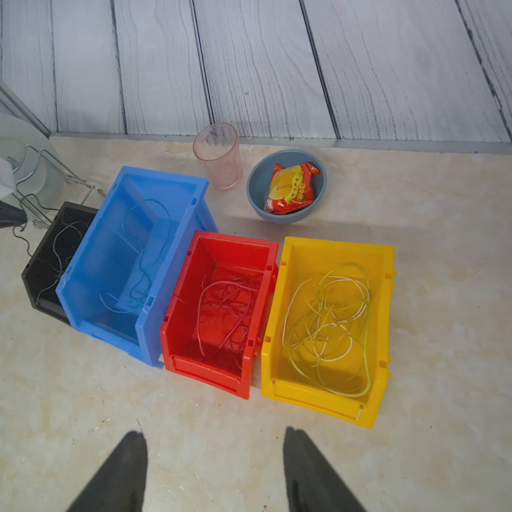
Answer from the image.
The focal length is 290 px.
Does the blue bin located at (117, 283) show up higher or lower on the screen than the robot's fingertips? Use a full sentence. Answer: The blue bin located at (117, 283) is higher in the image.
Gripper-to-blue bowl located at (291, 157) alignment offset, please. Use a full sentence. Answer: Move the gripper 11.5 centimetres to the right and 3.8 centimetres up.
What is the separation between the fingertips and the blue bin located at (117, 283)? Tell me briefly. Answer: Around 41.1 centimetres to the blue bin located at (117, 283).
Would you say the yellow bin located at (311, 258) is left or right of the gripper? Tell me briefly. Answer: Right.
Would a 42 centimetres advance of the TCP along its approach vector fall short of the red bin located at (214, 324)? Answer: no
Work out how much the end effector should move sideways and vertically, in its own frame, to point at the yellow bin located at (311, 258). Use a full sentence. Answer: The gripper should go 11.7 centimetres to the right and 5.9 centimetres down.
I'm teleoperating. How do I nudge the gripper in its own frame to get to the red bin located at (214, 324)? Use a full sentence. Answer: Shift 0.5 centimetres to the left, 16.3 centimetres down and 28.1 centimetres forward.
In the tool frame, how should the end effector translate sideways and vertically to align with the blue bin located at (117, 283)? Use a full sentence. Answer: It's 16.5 centimetres to the left and 13.8 centimetres down in the gripper's frame.
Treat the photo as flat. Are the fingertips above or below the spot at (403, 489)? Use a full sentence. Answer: In the photo, the fingertips are above the spot at (403, 489).
